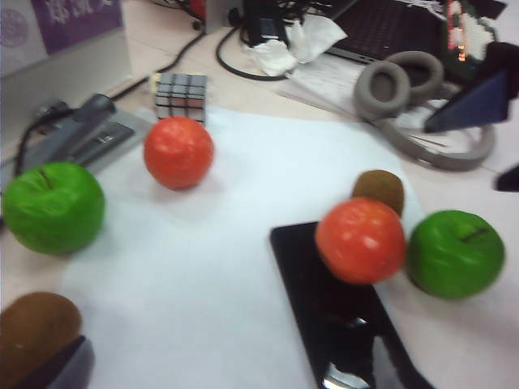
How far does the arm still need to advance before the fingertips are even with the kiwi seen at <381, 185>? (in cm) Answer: 27.2 cm
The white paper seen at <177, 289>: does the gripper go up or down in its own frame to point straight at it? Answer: down
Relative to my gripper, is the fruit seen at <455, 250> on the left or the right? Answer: right
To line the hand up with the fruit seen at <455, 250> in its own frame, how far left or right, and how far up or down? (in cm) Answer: right: 16.8 cm and down: 11.4 cm
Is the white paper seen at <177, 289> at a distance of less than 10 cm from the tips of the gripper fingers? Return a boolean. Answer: false
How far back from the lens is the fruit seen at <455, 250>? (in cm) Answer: 31.4 cm
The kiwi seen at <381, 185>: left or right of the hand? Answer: right
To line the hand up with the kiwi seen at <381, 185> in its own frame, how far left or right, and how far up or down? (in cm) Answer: right: 12.5 cm and down: 9.6 cm
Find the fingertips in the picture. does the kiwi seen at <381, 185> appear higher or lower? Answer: higher
